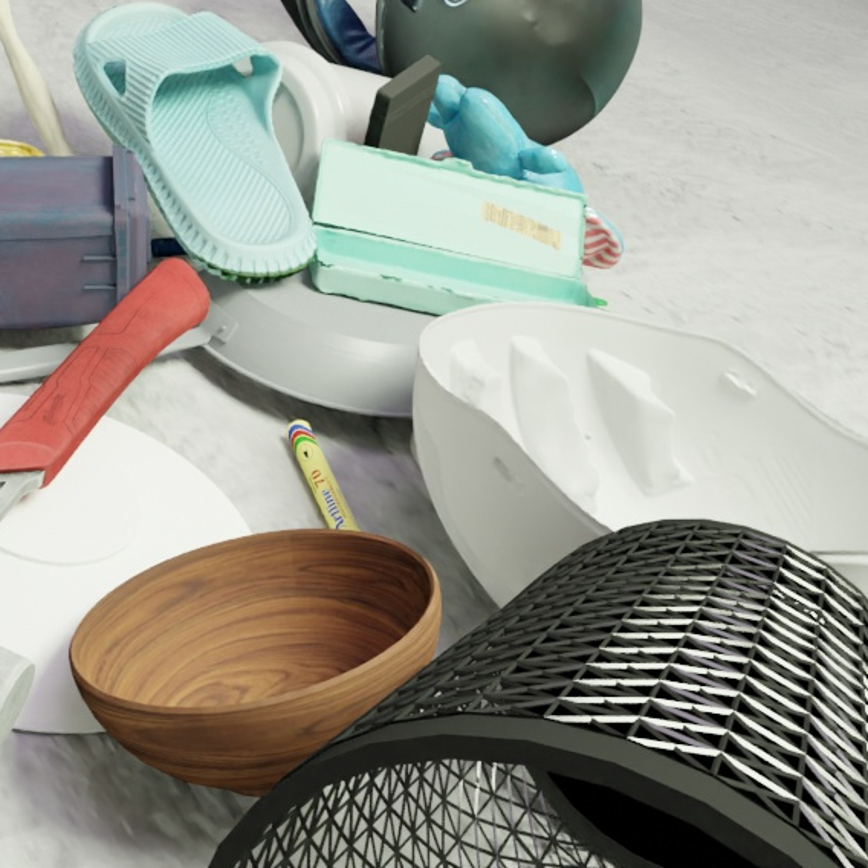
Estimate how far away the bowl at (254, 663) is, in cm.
55.9
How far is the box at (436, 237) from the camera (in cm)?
90.1
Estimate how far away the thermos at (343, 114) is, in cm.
105.6
